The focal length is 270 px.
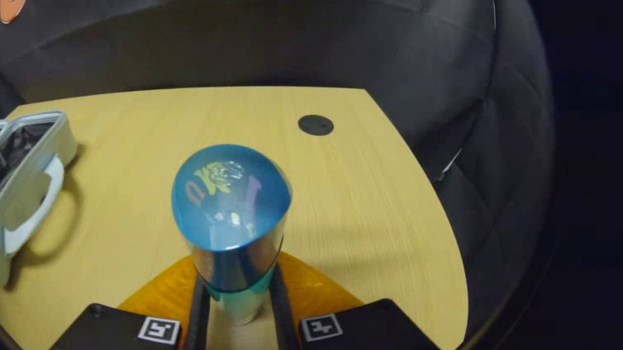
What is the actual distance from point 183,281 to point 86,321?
0.054m

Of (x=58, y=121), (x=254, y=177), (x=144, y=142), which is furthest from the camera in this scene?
(x=144, y=142)

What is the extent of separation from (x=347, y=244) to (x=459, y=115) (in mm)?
671

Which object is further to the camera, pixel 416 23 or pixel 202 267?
pixel 416 23

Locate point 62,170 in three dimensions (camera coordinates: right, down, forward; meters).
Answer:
(-0.288, 0.000, 0.220)

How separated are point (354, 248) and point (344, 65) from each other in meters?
0.453

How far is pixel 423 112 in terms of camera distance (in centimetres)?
69.4

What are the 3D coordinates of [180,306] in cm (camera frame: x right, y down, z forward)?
(-4.7, 6.2, 8.8)

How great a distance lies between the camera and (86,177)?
0.283m

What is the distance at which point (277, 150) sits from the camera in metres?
0.383

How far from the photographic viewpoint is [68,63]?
1.301 ft

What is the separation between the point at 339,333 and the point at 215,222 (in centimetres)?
6.1

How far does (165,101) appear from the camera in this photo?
0.456 meters

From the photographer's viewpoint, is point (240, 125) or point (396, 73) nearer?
point (240, 125)

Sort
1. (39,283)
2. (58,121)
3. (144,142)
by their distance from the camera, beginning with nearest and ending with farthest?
1. (39,283)
2. (58,121)
3. (144,142)

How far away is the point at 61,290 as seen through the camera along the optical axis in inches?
6.41

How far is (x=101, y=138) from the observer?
1.151 feet

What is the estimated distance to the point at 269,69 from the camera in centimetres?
54.0

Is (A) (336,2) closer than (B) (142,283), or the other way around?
(B) (142,283)

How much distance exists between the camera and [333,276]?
0.818ft

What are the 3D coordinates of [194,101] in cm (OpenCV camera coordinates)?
(-21.8, -16.0, 46.6)

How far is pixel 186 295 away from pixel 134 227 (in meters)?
0.207

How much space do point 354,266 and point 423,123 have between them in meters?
0.603
